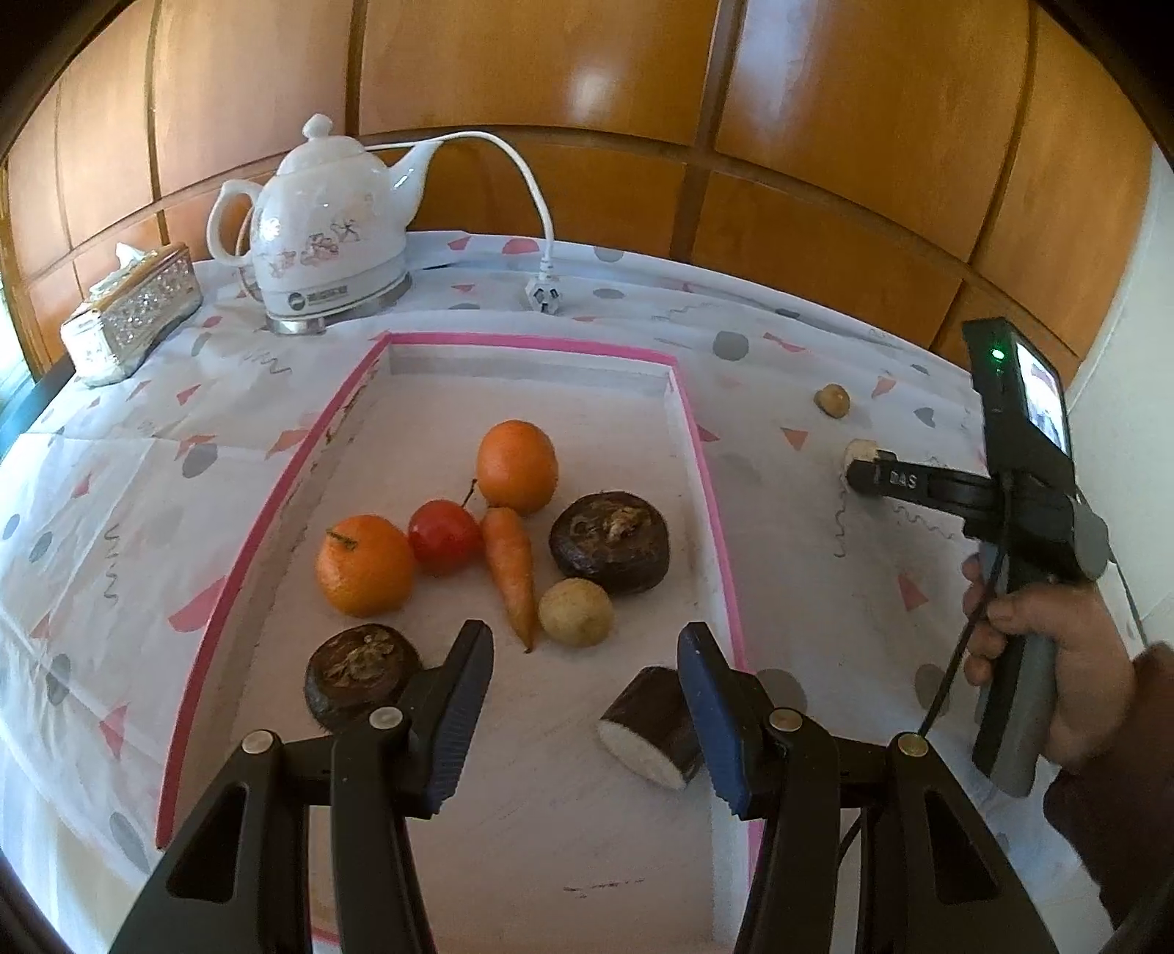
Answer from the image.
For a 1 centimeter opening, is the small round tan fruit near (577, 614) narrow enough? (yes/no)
no

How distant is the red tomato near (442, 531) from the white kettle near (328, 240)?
about 28.4 centimeters

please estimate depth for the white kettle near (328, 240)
about 26.6 centimeters

